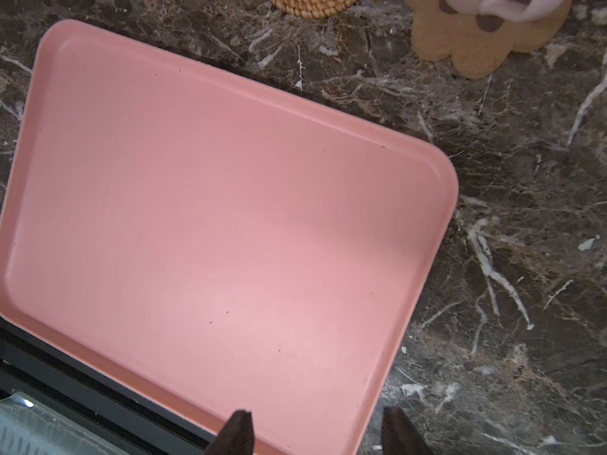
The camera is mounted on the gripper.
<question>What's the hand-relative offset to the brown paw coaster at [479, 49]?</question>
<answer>Right: 11.8 cm, then up: 11.9 cm, then forward: 18.7 cm.</answer>
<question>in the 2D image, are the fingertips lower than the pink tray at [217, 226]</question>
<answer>Yes.</answer>
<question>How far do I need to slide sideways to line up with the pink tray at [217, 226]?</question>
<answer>Left: 8.4 cm.</answer>
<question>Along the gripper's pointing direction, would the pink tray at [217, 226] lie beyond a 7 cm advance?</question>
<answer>Yes.</answer>
